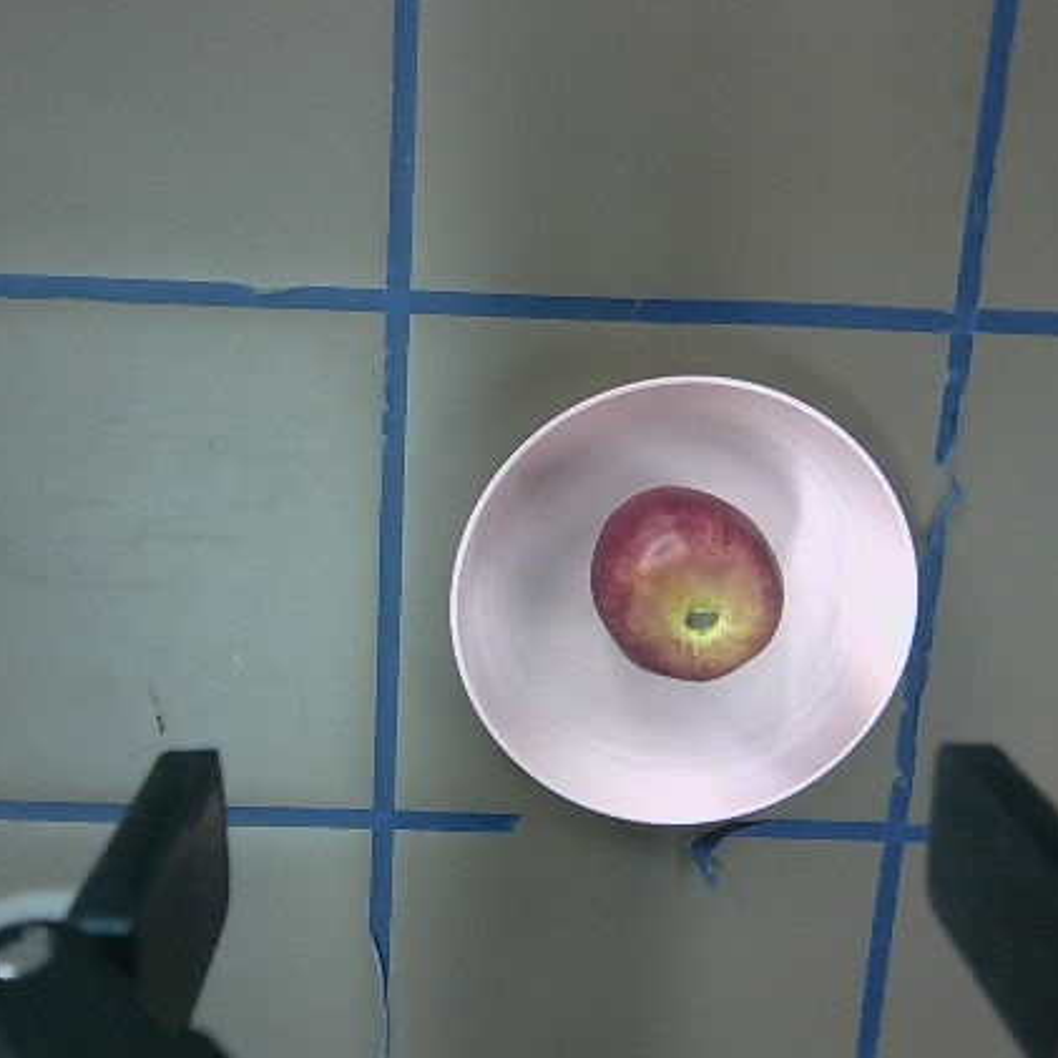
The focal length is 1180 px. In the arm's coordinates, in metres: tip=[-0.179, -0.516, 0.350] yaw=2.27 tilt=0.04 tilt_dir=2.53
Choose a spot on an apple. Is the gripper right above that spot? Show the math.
Apple: at (687, 586)
Where the gripper would land: (504, 423)
Error right in the image ≈ 0.065 m
Error up in the image ≈ -0.052 m
Image right, in the arm's axes = (cos(yaw), sin(yaw)) = (cos(2.27), sin(2.27)) = (-0.644, 0.765)
Image up, in the arm's axes = (-sin(yaw), cos(yaw)) = (-0.765, -0.644)
Move = error right · image right + error up · image up = 0.065 · (-0.644, 0.765) + (-0.052) · (-0.765, -0.644) = (-0.002, 0.083) m
Goal = tip + move = (-0.179, -0.516) + (-0.002, 0.083) = (-0.181, -0.433) m
Length of the move = √((-0.002)² + 0.083²) = 0.083 m
Lined up (within 0.02 m)? 0.083 ≥ 0.02, so no
